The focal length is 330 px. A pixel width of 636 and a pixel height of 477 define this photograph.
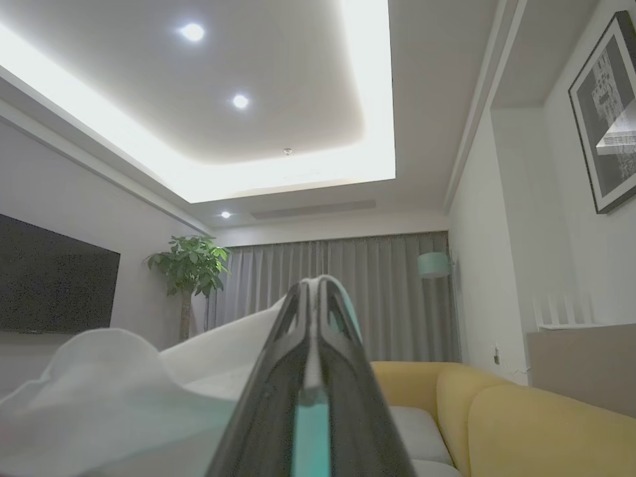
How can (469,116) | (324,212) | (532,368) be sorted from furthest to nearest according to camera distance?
(324,212) > (469,116) > (532,368)

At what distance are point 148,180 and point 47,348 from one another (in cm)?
166.5

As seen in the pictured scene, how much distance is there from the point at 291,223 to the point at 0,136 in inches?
106.88

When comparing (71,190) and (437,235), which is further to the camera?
(437,235)

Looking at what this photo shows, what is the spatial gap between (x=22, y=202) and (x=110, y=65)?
3.524 feet

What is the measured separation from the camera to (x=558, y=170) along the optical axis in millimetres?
1709

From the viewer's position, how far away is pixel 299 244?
13.180 feet

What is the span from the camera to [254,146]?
288.7cm

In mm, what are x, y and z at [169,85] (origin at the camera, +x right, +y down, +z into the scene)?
(-989, -1023, 2228)

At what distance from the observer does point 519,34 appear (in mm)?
1476

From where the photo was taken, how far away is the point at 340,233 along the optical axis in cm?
387.4

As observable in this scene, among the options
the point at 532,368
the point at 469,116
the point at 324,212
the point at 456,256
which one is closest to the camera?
the point at 532,368

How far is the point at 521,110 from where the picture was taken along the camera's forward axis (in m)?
1.88

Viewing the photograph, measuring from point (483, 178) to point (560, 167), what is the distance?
46.6 centimetres

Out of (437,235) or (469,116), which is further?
(437,235)

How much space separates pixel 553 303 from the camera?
149.4cm

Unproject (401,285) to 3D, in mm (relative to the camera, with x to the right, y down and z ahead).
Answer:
(908, 517, 3534)

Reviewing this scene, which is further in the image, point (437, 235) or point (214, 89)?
point (437, 235)

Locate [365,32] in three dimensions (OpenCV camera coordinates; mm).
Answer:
(252, -1102, 1828)

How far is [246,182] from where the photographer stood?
3.39 m

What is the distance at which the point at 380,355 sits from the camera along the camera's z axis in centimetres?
335.9

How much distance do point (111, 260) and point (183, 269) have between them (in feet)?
2.28

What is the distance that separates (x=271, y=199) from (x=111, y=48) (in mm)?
1945
